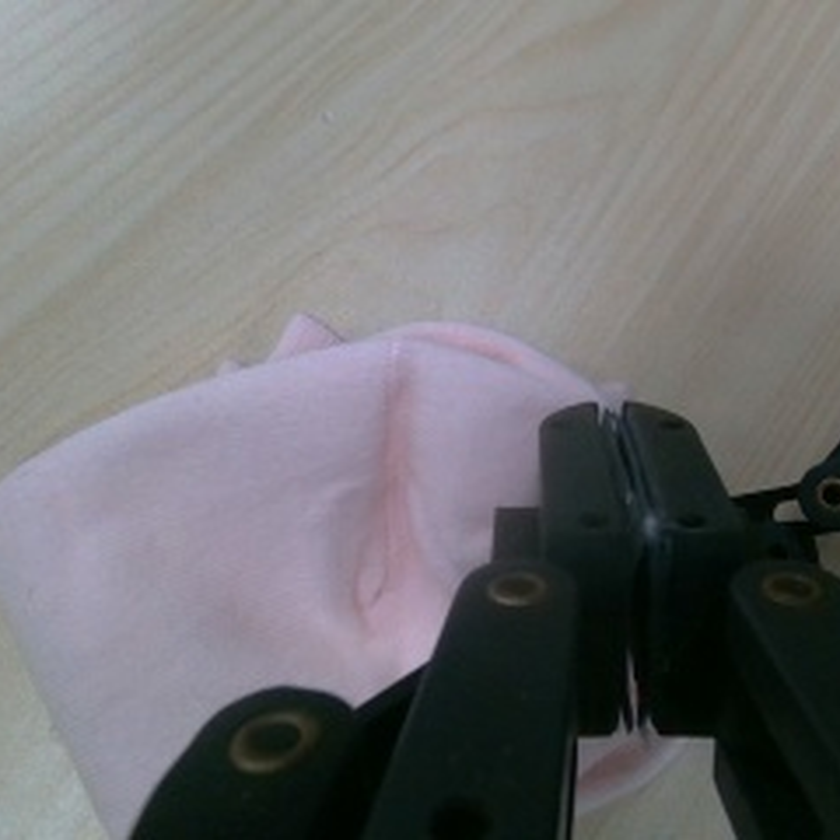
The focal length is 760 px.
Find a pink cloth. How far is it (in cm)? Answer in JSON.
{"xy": [250, 561], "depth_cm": 12.0}
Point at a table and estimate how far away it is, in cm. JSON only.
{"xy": [320, 173], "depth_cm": 16.3}
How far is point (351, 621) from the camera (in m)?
0.126
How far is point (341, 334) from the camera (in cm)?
15.3
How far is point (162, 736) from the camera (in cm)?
10.7
